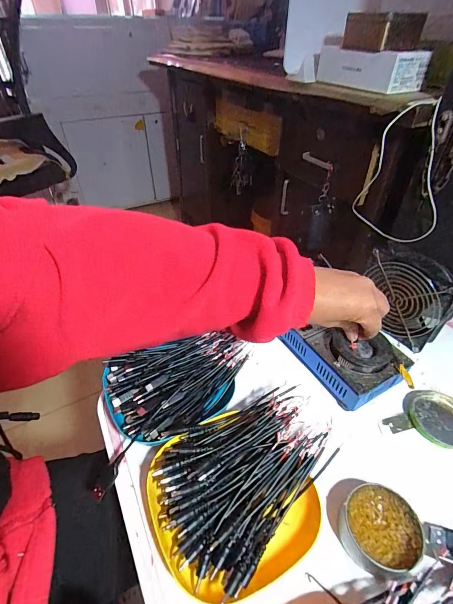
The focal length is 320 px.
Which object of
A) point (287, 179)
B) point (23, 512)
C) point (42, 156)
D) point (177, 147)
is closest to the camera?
point (23, 512)

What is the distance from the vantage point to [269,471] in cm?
29.6

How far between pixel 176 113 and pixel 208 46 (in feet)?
0.96

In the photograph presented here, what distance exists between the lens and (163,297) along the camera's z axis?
0.30 metres

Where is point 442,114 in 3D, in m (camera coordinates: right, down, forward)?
(0.332, -0.288, 0.489)

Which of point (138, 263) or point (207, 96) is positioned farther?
point (207, 96)

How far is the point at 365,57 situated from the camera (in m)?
0.55

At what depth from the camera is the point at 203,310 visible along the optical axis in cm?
30.9

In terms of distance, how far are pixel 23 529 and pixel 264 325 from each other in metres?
0.32

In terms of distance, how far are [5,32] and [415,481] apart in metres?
1.69

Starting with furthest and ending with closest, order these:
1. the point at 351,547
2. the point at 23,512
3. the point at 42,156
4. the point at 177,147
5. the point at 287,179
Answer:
the point at 177,147, the point at 42,156, the point at 287,179, the point at 23,512, the point at 351,547

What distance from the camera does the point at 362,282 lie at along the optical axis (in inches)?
12.89

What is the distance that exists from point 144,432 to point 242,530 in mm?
128

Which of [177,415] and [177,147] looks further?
[177,147]

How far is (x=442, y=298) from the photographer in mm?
399

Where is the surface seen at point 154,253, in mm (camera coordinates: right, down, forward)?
(-66, -44, 290)

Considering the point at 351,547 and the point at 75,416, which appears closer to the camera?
the point at 351,547

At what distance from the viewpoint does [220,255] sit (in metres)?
0.30

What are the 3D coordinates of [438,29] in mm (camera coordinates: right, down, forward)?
(379, -488, 571)

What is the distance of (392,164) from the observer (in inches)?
23.01

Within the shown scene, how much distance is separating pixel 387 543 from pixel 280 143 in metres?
0.88

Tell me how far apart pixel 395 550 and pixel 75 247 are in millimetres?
370

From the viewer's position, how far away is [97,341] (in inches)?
11.84
